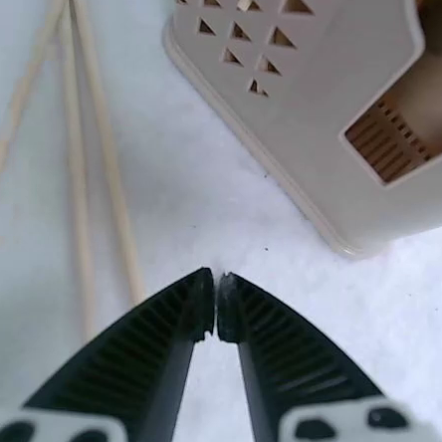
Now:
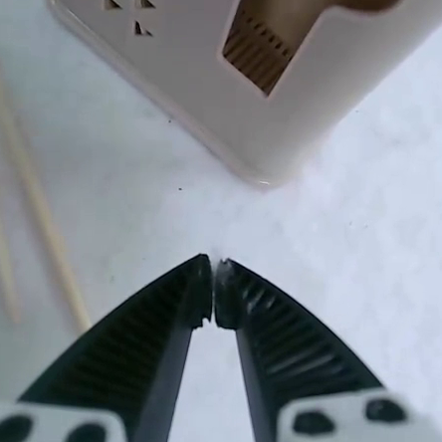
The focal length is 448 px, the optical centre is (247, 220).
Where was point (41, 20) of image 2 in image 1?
[154, 56]
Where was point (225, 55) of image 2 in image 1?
[346, 133]
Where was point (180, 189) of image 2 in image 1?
[266, 249]
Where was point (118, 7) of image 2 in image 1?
[238, 63]
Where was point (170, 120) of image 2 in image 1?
[266, 174]
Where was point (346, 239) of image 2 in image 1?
[431, 324]
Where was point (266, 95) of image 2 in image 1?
[384, 182]
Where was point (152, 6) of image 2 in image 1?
[277, 72]
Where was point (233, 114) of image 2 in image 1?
[338, 187]
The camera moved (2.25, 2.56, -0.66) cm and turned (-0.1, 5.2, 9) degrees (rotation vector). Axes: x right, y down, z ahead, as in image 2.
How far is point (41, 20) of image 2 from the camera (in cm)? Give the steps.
Match in image 1: (154, 56)
Lens distortion: small
Corrected for the turn = (154, 56) rotated by (0.1, -5.2, -9) degrees = (85, 71)
Parallax in y = 71 − 20 = 51 px
Pixels from centre = 71 − 220 = -149 px
Depth = (focal length × move down − pixels from centre × move ahead) ÷ parallax = (448 × 2.56 − (-149) × (-0.66)) ÷ 51 = (1146.88 − 98.34) ÷ 51 = 1048.54 ÷ 51 = 20.6 cm
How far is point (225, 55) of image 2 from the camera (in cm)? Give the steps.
Match in image 1: (346, 133)
Lens distortion: small
Corrected for the turn = (346, 133) rotated by (0.1, -5.2, -9) degrees = (290, 122)
Parallax in y = 122 − 55 = 67 px
Pixels from centre = 122 − 220 = -98 px
Depth = (focal length × move down − pixels from centre × move ahead) ÷ parallax = (448 × 2.56 − (-98) × (-0.66)) ÷ 67 = (1146.88 − 64.68) ÷ 67 = 1082.2 ÷ 67 = 16.2 cm
